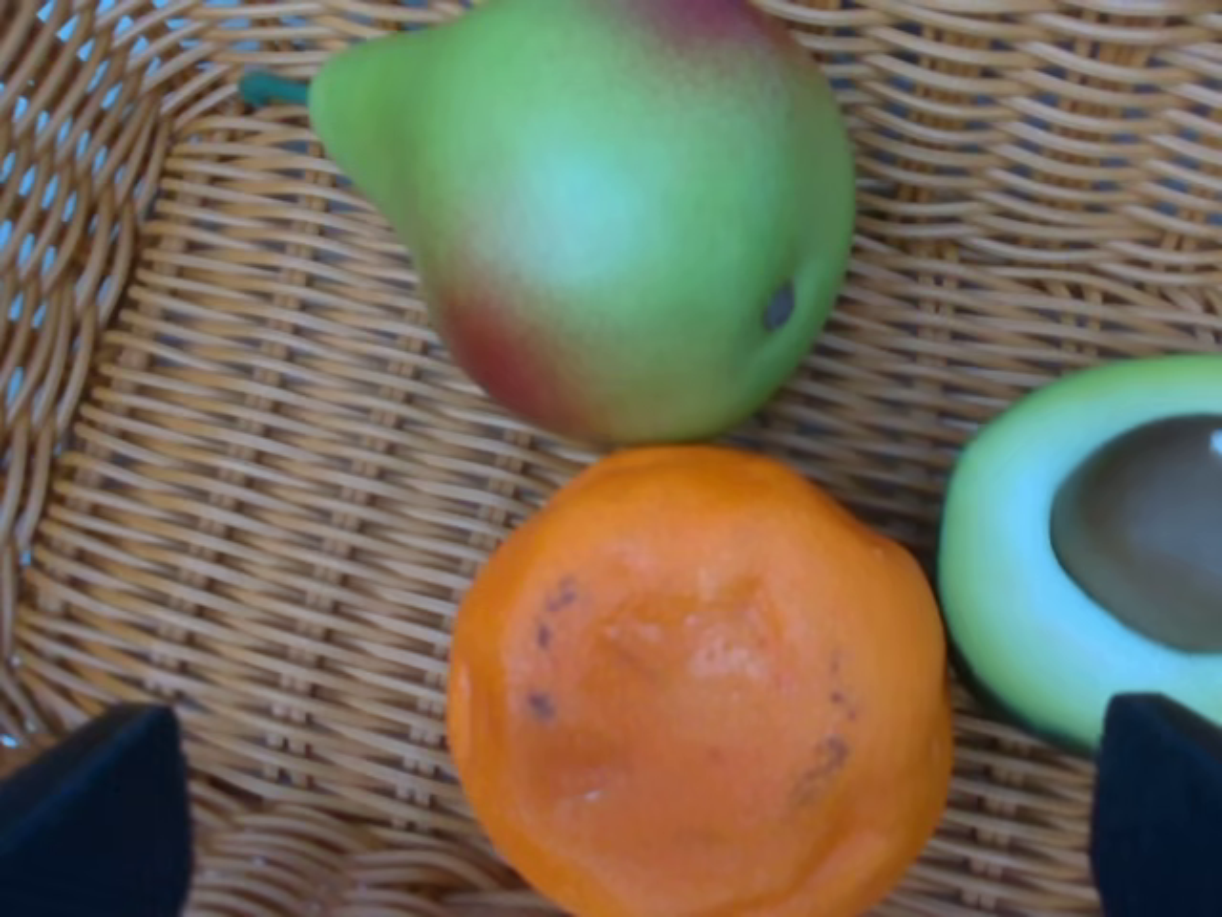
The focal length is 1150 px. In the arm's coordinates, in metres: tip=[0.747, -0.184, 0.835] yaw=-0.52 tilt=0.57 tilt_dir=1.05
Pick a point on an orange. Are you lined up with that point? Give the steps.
Orange: pixel (701, 677)
Going straight down, the gripper lands at: (645, 746)
Offset right in the image ≈ 0.008 m
Offset up in the image ≈ 0.008 m
Image right, in the arm's axes = (cos(yaw), sin(yaw)) = (cos(-0.52), sin(-0.52)) = (0.868, -0.497)
Image up, in the arm's axes = (-sin(yaw), cos(yaw)) = (0.497, 0.868)
Move = offset right × image right + offset up × image up = 0.008 × (0.868, -0.497) + 0.008 × (0.497, 0.868) = (0.011, 0.003) m
New position = tip + move = (0.747, -0.184) + (0.011, 0.003) = (0.758, -0.181) m
Distance to move = √(0.011² + 0.003²) = 0.011 m
Lined up (within 0.02 m)? 0.011 < 0.02, so yes
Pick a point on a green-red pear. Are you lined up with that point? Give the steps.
Green-red pear: pixel (602, 213)
Going straight down, the gripper lands at: (645, 746)
Offset right in the image ≈ -0.004 m
Offset up in the image ≈ 0.066 m
Image right, in the arm's axes = (cos(yaw), sin(yaw)) = (cos(-0.52), sin(-0.52)) = (0.868, -0.497)
Image up, in the arm's axes = (-sin(yaw), cos(yaw)) = (0.497, 0.868)
Move = offset right × image right + offset up × image up = -0.004 × (0.868, -0.497) + 0.066 × (0.497, 0.868) = (0.029, 0.059) m
New position = tip + move = (0.747, -0.184) + (0.029, 0.059) = (0.776, -0.125) m
Distance to move = √(0.029² + 0.059²) = 0.066 m
Lined up (within 0.02 m)? 0.066 ≥ 0.02, so no
